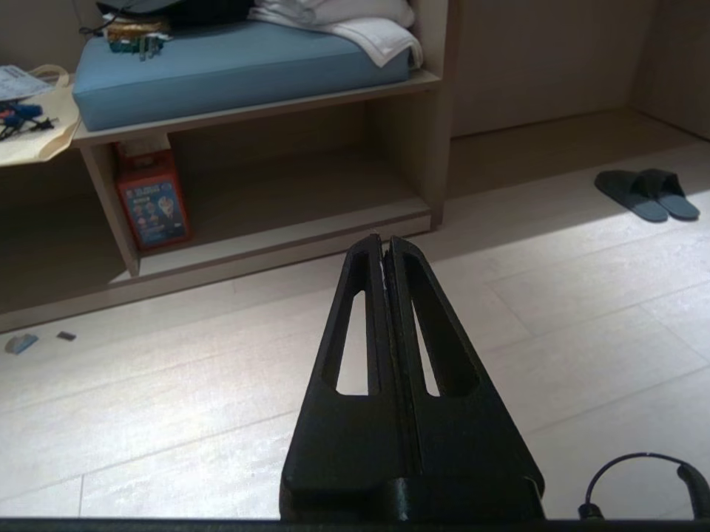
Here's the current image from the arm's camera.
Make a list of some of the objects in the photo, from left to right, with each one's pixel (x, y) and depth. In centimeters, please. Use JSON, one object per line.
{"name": "red box", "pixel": [148, 185], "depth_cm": 113.2}
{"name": "blue cushion", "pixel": [204, 70], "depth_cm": 96.3}
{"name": "white folded towel", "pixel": [383, 40], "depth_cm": 104.4}
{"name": "dark slipper", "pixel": [627, 188], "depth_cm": 145.0}
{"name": "dark slipper", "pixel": [664, 187], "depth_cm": 144.9}

